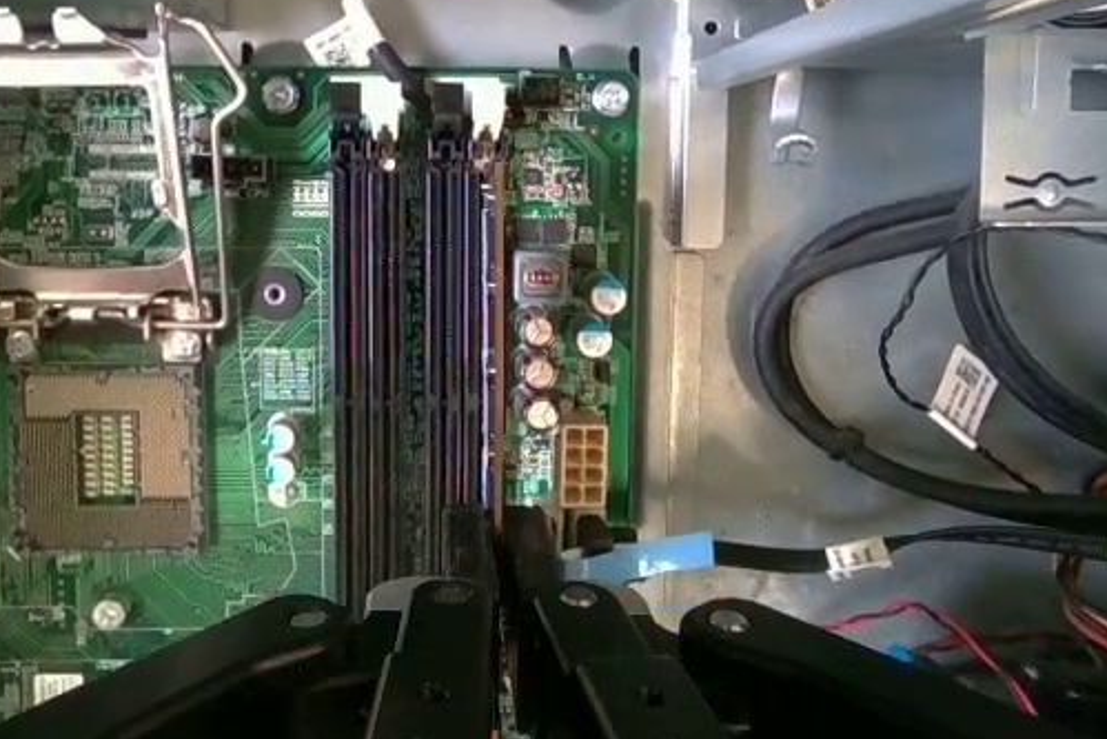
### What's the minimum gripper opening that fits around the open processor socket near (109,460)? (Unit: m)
0.041 m

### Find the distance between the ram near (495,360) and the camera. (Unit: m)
0.188 m

